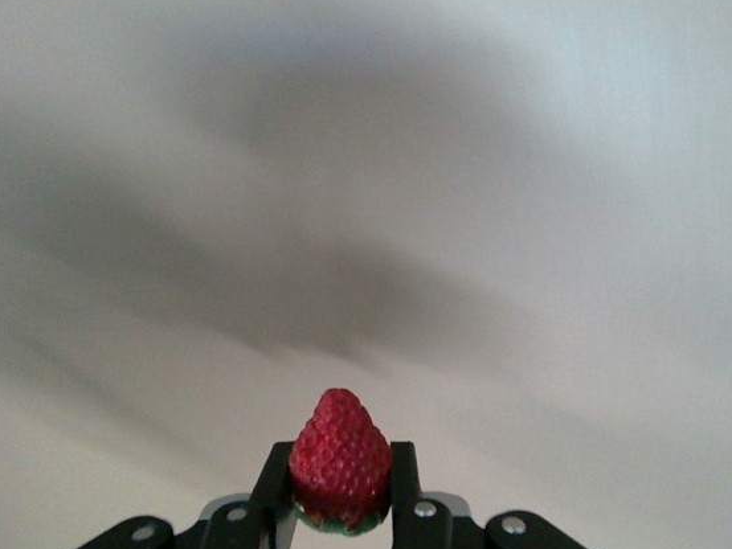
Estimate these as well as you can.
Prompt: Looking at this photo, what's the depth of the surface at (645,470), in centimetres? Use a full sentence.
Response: The estimated depth of the surface at (645,470) from the camera is 22.3 centimetres.

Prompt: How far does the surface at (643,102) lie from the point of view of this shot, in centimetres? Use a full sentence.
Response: The surface at (643,102) is at a depth of 16.9 centimetres.

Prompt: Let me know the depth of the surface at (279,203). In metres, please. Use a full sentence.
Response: The distance between the lens and the surface at (279,203) is 0.204 metres.

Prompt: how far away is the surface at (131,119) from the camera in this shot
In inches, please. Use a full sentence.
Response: The surface at (131,119) has a depth from the camera of 7.9 inches.

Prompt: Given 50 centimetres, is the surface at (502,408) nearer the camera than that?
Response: Yes

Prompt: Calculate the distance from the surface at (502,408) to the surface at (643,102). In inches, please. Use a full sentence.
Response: The real-world distance between the surface at (502,408) and the surface at (643,102) is approximately 5.2 inches.

